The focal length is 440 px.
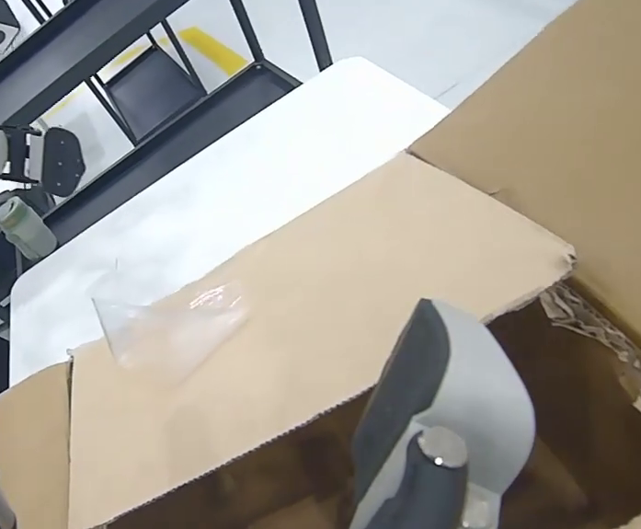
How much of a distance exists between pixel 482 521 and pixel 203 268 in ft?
1.399

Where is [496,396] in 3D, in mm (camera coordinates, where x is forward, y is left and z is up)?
(89, -31, -24)

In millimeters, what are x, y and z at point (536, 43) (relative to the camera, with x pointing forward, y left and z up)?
(247, -104, 107)

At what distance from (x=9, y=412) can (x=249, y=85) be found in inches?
37.59

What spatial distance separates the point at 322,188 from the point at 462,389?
429 millimetres

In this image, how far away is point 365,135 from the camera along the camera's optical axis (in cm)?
53.1

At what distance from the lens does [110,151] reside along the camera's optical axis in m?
1.532

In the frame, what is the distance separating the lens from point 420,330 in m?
0.103

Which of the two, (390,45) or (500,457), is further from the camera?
(390,45)

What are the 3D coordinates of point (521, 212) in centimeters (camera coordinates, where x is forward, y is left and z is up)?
(20.9, -8.1, 2.0)

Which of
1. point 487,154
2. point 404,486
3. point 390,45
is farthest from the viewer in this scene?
point 390,45

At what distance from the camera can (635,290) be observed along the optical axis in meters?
0.176

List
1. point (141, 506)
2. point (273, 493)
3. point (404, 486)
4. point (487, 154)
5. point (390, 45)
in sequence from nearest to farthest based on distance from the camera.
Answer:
point (404, 486) → point (141, 506) → point (487, 154) → point (273, 493) → point (390, 45)

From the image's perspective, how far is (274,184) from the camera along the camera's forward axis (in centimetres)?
53.0

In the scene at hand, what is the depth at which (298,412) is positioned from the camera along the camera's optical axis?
0.572ft

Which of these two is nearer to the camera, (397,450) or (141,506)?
(397,450)

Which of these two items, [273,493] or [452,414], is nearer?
[452,414]

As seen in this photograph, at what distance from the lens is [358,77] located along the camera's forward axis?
1.964ft

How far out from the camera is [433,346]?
0.320 ft

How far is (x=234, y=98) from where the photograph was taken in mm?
1030

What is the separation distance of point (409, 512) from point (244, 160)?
1.763 ft

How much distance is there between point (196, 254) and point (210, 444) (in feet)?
1.140

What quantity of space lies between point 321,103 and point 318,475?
446 mm
